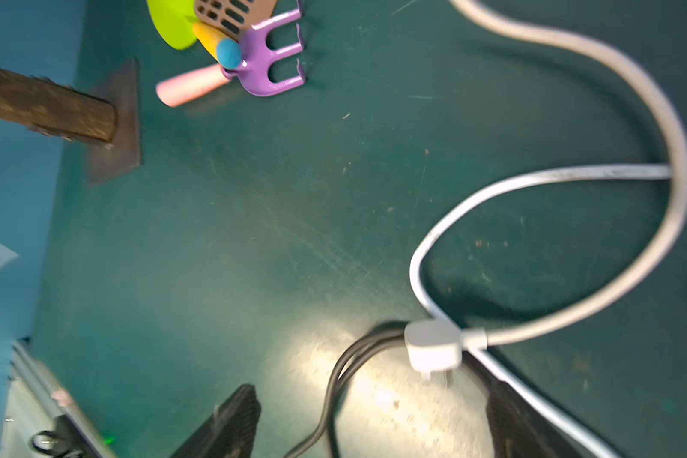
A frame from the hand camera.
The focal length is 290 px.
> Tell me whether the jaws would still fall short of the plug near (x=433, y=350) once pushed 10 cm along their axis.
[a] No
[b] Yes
a
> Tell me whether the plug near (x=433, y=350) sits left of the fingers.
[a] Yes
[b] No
b
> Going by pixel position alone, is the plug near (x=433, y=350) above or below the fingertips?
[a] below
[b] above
b
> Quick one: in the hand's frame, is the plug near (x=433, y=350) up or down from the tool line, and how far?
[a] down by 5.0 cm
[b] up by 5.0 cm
a
